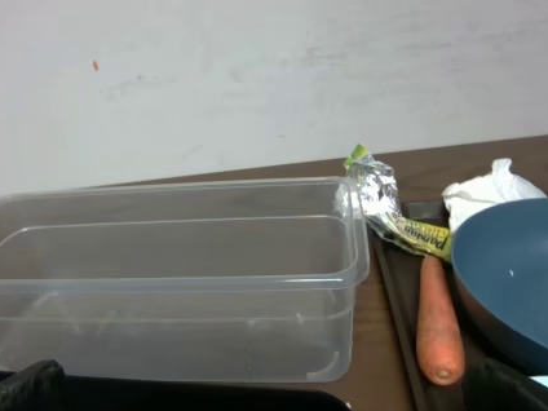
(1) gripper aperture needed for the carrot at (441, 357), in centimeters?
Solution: 2.6 cm
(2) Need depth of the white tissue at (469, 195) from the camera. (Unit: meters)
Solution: 0.424 m
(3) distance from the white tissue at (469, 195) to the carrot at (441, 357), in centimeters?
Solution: 22.4 cm
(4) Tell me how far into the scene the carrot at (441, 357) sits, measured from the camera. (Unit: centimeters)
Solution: 25.7 cm
